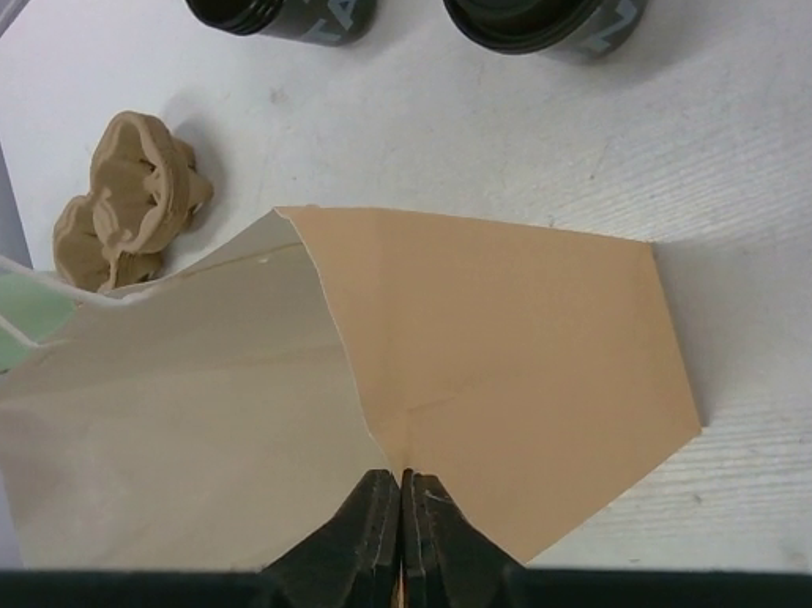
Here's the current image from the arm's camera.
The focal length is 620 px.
Q: how far are the fingertips from the paper bag located at <197, 422>? Use centimeters. Roughly is fine. Answer in a sentence.
The paper bag located at <197, 422> lies roughly 17 cm from the fingertips.
